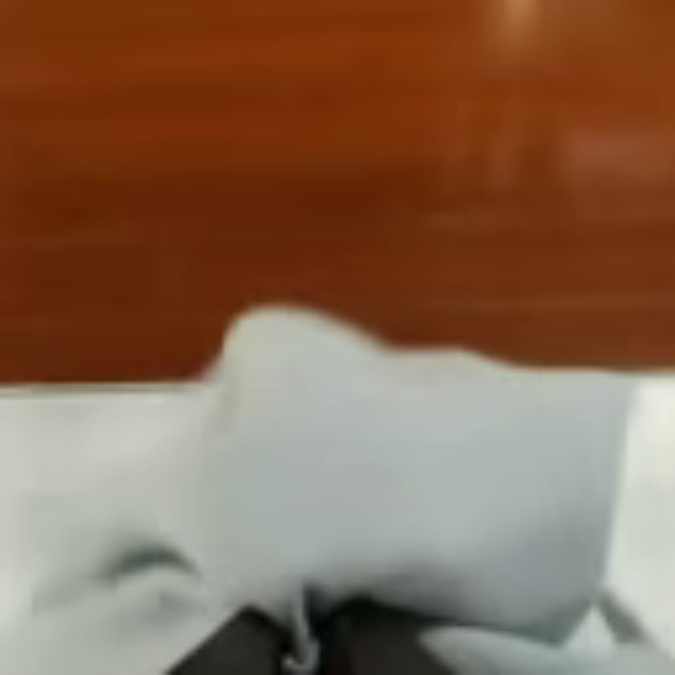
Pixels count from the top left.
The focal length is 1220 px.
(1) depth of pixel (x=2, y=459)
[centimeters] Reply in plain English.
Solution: From the viewpoint of this photo, pixel (x=2, y=459) is 64.6 centimeters away.
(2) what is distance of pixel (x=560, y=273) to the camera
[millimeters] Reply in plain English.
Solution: Relative to the camera, pixel (x=560, y=273) sits at a depth of 685 millimeters.
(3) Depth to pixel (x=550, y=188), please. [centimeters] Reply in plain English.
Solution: Along the camera's viewing axis, pixel (x=550, y=188) is 70.4 centimeters out.
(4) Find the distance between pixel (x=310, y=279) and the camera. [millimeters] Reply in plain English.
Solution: From where the picture was taken, pixel (x=310, y=279) is about 686 millimeters away.
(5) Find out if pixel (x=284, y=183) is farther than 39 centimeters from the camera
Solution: yes
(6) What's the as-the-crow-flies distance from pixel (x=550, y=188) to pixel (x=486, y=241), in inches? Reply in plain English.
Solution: Taking depth into account, pixel (x=550, y=188) and pixel (x=486, y=241) are 2.0 inches apart.
